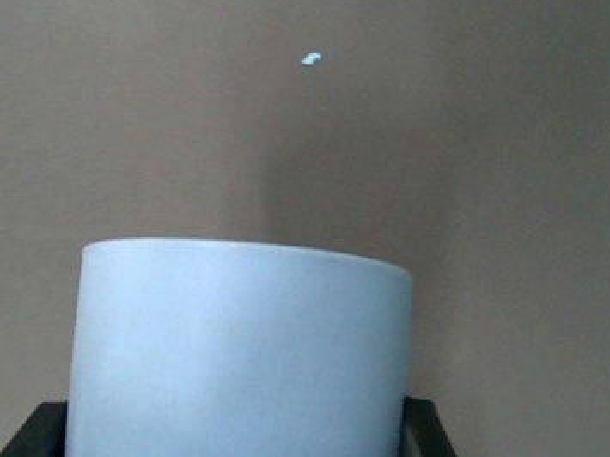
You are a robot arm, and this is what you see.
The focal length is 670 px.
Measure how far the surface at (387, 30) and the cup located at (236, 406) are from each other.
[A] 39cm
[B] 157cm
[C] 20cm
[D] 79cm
C
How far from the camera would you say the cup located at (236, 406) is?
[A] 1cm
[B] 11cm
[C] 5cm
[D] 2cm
B
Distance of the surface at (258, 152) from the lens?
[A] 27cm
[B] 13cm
A
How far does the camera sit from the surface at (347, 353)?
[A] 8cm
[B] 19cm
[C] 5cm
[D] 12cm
D
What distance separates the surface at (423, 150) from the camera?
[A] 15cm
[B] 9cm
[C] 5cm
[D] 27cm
D
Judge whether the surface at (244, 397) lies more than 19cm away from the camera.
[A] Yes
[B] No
B
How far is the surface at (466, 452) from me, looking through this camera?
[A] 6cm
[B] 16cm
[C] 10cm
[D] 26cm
D
